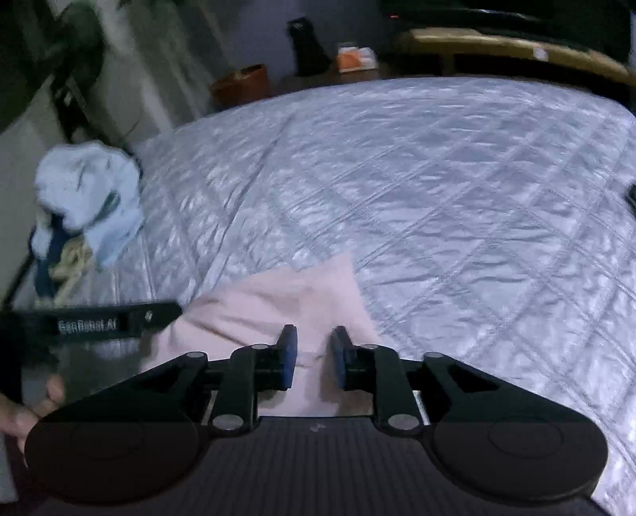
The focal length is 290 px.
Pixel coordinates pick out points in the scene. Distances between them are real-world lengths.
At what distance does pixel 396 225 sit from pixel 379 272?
4.8 cm

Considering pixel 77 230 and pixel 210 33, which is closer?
pixel 77 230

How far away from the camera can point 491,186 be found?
0.756 feet

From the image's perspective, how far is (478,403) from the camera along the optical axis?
0.186ft

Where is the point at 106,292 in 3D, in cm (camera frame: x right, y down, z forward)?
(-25.1, 3.2, 29.1)

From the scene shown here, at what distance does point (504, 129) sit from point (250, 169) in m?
0.322

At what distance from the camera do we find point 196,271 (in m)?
0.264

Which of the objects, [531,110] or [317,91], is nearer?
[531,110]

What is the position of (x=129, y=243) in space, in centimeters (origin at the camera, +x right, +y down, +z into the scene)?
(-24.8, -2.9, 33.9)

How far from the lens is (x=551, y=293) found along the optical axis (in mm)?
157

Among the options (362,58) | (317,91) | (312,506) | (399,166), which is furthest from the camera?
(362,58)

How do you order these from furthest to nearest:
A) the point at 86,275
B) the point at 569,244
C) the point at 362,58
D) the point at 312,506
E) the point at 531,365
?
the point at 362,58
the point at 86,275
the point at 569,244
the point at 531,365
the point at 312,506

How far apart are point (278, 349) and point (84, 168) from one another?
1.699ft

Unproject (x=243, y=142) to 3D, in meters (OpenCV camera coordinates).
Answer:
(-0.110, -0.186, 0.414)

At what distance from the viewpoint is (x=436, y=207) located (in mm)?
233

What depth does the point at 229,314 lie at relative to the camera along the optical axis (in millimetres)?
176

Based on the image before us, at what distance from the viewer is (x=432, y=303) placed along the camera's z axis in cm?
18.3

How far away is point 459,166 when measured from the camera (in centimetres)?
25.8

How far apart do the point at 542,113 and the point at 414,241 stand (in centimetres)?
32.1

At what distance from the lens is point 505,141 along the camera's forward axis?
26.6 centimetres

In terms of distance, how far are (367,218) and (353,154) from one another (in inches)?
4.22

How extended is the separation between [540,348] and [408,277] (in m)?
0.105

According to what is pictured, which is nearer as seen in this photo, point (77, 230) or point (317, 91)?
point (77, 230)
